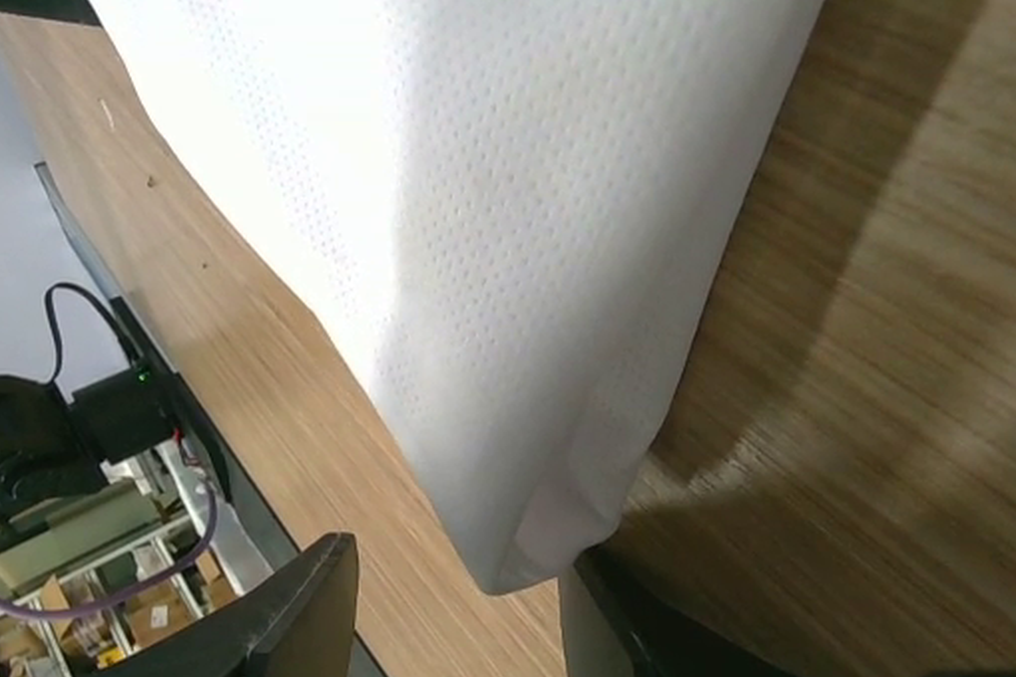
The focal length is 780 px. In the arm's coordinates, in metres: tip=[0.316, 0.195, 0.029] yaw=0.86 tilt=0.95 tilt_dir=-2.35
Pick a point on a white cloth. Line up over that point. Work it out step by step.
White cloth: at (491, 172)
Where the gripper would land: (537, 502)
Offset right in the image ≈ 0.010 m (measured parallel to the ground, though from here the point appears left of the landing spot)
Offset up in the image ≈ 0.081 m
Image right, in the arm's axes = (cos(yaw), sin(yaw)) = (cos(0.86), sin(0.86)) = (0.652, 0.758)
Image up, in the arm's axes = (-sin(yaw), cos(yaw)) = (-0.758, 0.652)
Move = offset right · image right + offset up · image up = 0.010 · (0.652, 0.758) + 0.081 · (-0.758, 0.652) = (-0.055, 0.060) m
Target = tip + move = (0.316, 0.195) + (-0.055, 0.060) = (0.261, 0.255) m
Distance to move = √((-0.055)² + 0.060²) = 0.081 m
Lined up before the move (within 0.02 m)? 0.081 ≥ 0.02, so no
